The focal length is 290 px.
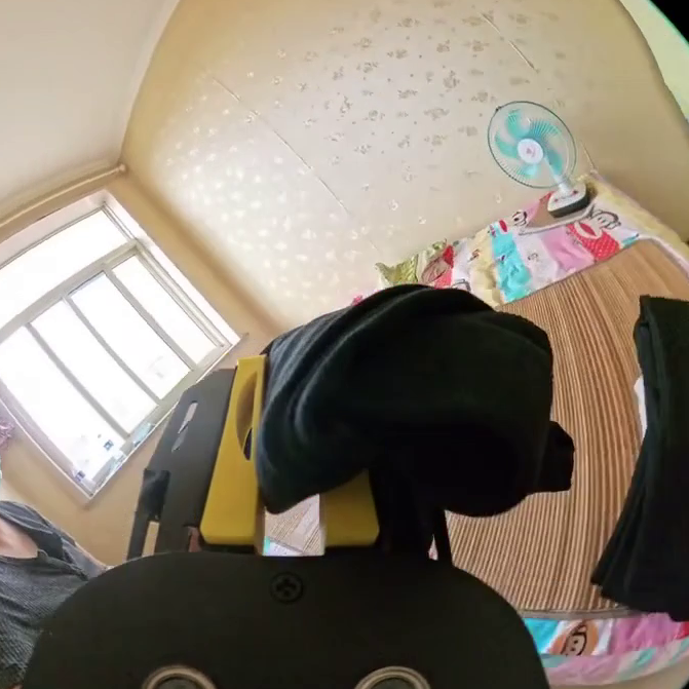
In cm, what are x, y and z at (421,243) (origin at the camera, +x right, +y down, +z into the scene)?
(49.8, -63.1, 176.9)

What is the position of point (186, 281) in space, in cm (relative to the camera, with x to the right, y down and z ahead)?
(-148.0, -62.4, 244.5)

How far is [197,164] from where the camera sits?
1.899 m

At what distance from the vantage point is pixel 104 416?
5.768 ft

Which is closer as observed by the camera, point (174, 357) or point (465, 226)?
point (465, 226)

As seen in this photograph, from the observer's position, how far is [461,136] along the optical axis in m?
1.267

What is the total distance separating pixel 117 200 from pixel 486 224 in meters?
3.092

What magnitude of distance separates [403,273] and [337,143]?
2.917 feet

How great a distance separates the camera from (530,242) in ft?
4.081

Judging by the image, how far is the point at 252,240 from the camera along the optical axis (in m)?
2.274

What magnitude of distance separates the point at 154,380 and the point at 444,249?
8.118 feet

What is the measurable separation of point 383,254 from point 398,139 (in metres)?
0.747

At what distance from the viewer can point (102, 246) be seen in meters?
2.063

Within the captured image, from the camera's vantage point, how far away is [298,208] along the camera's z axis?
6.353 feet

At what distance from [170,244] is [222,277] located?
61.3 centimetres

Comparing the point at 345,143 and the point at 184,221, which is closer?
the point at 345,143

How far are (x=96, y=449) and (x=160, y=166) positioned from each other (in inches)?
99.50

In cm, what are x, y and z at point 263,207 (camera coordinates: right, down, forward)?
(-58.5, -105.5, 202.6)

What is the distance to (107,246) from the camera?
209.9 centimetres

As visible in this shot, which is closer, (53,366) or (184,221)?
(53,366)

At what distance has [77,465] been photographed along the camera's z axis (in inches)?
58.27
